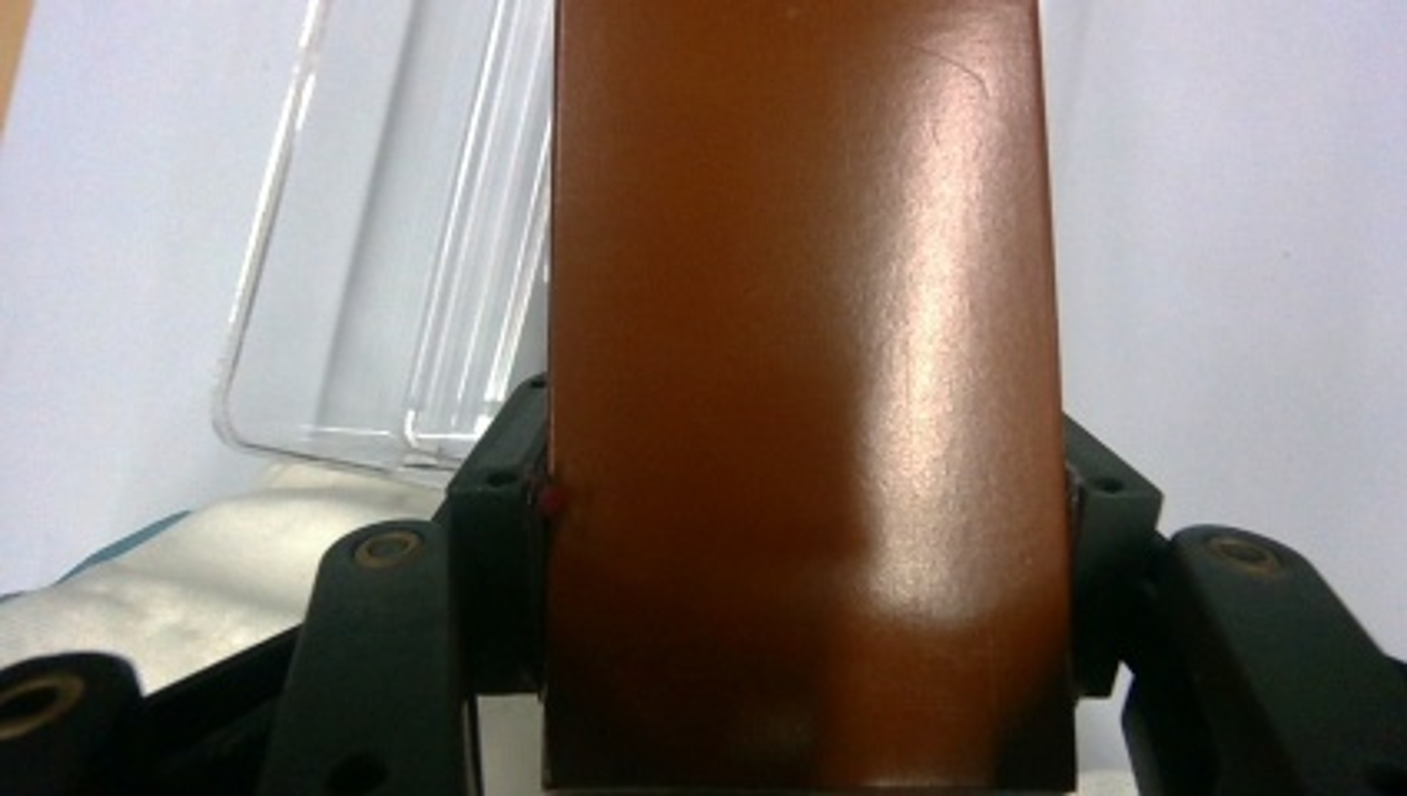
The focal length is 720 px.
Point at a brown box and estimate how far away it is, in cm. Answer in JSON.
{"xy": [801, 383], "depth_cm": 7.8}
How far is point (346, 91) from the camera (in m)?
0.253
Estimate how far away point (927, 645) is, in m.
0.076
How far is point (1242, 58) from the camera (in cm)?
21.2
